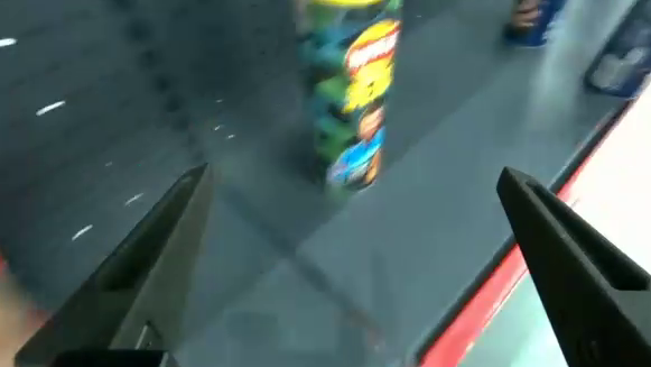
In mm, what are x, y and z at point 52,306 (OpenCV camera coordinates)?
(-236, 107, 319)

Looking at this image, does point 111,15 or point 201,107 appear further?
point 201,107

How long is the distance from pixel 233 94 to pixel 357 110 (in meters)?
0.160

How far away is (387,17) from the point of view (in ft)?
0.800

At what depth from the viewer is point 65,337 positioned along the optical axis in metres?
0.067

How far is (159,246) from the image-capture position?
3.55 inches

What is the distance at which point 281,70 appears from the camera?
423mm

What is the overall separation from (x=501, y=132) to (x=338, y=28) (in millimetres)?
269

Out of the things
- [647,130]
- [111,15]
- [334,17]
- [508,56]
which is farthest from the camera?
[508,56]

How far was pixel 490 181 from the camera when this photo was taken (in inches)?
14.91

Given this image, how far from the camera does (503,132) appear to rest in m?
0.421

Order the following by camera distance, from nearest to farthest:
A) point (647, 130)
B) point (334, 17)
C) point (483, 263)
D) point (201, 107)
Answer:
1. point (334, 17)
2. point (483, 263)
3. point (201, 107)
4. point (647, 130)

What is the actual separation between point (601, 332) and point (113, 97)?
0.342 meters

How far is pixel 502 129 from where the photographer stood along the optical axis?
16.74 inches

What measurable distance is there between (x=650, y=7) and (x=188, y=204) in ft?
1.625

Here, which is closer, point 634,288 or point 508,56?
point 634,288

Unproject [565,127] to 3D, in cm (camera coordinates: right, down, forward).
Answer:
(27.6, -6.4, 42.2)

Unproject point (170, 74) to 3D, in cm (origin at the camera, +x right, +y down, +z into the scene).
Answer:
(-13.6, -9.6, 33.1)

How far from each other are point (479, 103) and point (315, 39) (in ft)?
0.928

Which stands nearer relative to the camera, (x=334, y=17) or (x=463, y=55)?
(x=334, y=17)

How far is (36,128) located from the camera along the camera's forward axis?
0.916 feet

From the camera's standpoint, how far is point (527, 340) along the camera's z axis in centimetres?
30.4

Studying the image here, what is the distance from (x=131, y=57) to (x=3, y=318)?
0.200 meters
